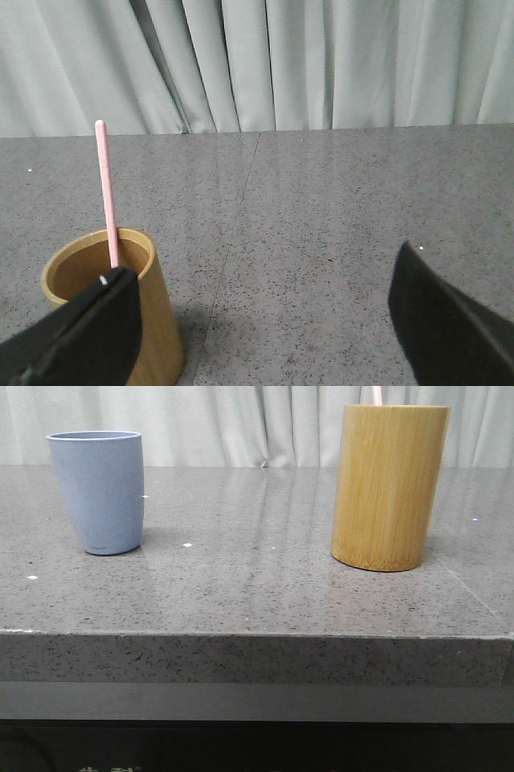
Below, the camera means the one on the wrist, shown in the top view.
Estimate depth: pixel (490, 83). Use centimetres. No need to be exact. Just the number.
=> 68
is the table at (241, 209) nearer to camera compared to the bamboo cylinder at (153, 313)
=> No.
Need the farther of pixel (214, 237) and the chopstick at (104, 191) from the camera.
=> pixel (214, 237)
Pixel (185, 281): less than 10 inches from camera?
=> No.
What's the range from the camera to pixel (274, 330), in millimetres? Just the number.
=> 386
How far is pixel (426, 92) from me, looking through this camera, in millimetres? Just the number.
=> 696
